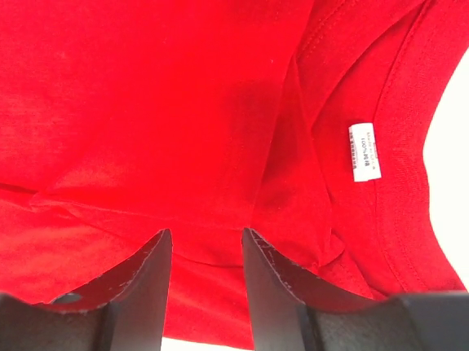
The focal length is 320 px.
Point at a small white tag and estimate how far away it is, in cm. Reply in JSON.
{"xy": [366, 166], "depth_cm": 14.4}
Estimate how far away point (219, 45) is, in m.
0.15
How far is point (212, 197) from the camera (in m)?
0.18
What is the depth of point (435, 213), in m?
0.16
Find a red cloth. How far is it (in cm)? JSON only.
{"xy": [111, 122], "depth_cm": 18.5}
